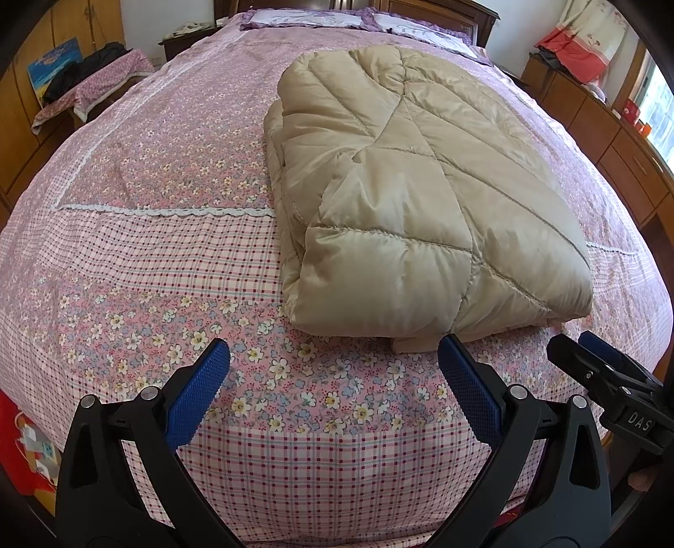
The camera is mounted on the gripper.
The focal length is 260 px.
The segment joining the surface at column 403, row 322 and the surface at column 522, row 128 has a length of 21.6 cm.
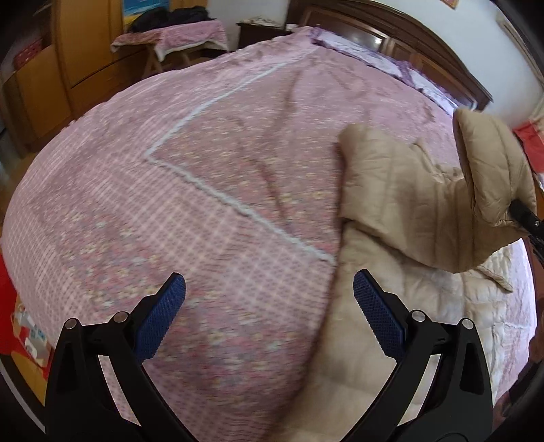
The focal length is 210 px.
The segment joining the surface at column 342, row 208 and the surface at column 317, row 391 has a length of 16.7 cm.
